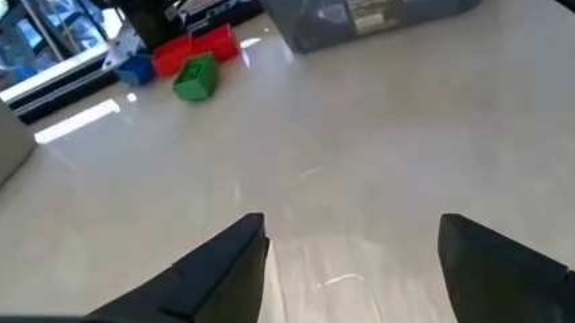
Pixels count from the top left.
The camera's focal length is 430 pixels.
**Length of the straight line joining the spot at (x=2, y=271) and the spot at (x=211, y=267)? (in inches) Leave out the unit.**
15

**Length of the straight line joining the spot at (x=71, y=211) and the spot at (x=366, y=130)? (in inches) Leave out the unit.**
10

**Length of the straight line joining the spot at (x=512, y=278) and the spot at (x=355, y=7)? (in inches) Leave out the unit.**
12

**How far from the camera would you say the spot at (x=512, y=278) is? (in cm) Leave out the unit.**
7

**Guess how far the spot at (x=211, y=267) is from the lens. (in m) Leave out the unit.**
0.08

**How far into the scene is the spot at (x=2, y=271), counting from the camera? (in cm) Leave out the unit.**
36

